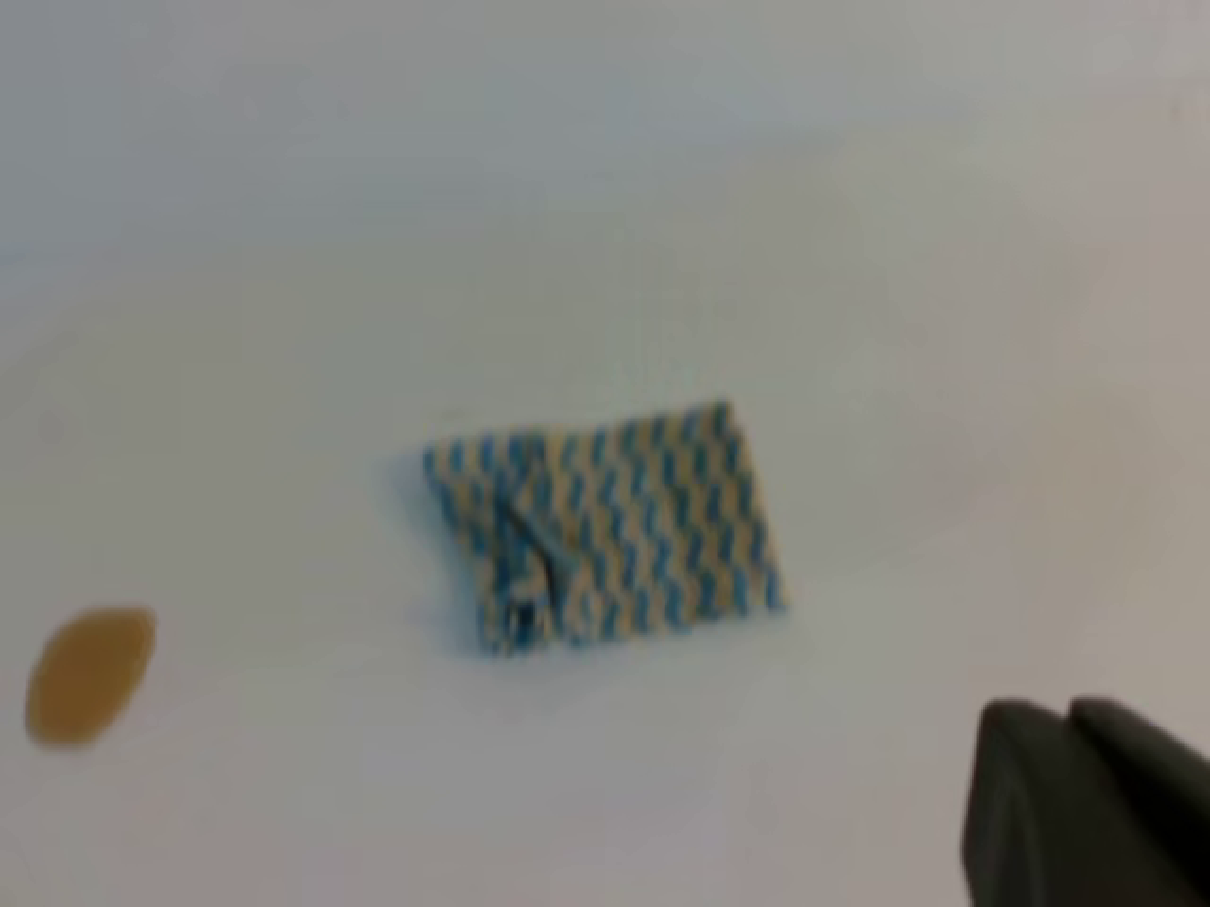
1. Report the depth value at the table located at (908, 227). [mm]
537mm, roughly.
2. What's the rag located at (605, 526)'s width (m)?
Looks like 0.122m.
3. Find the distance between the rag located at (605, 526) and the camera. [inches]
I'd say 18.2in.
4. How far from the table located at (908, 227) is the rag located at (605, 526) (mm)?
Approximately 210mm.
